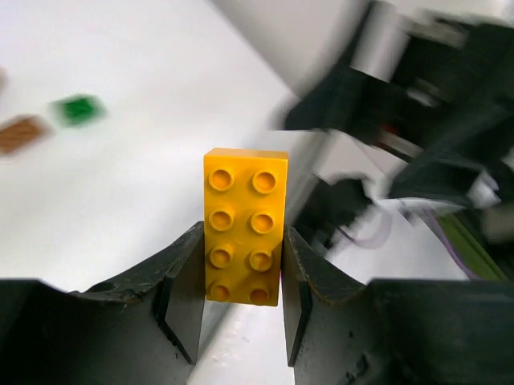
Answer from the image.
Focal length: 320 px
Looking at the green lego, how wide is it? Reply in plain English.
The green lego is roughly 3.9 cm across.
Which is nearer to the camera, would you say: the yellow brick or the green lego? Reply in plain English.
Looking at the yellow brick and the green lego, the camera sits closer to the yellow brick.
